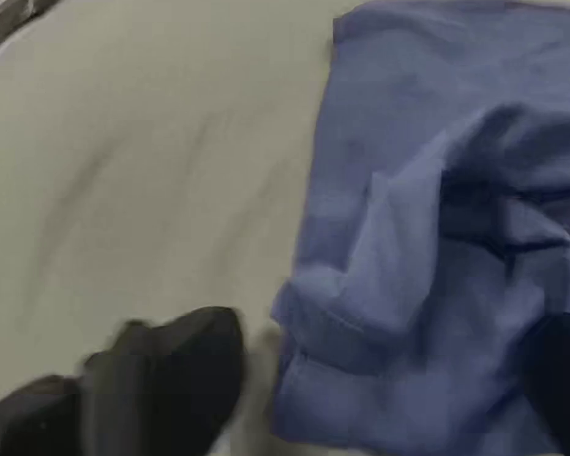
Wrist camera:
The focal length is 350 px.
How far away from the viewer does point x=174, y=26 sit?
31.2 cm
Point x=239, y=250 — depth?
14.2 cm
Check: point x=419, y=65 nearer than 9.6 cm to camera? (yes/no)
No
